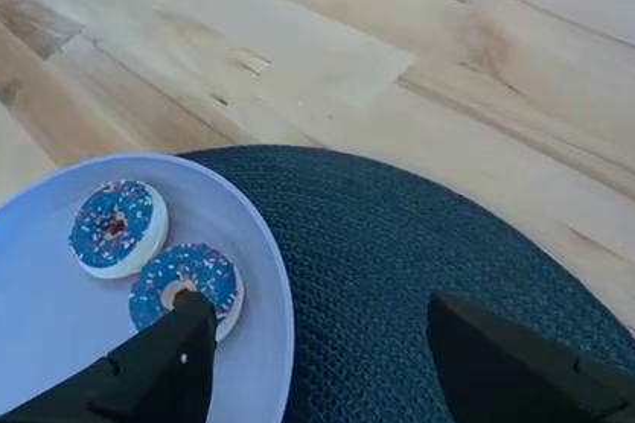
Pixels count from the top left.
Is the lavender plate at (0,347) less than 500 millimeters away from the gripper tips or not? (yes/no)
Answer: Yes.
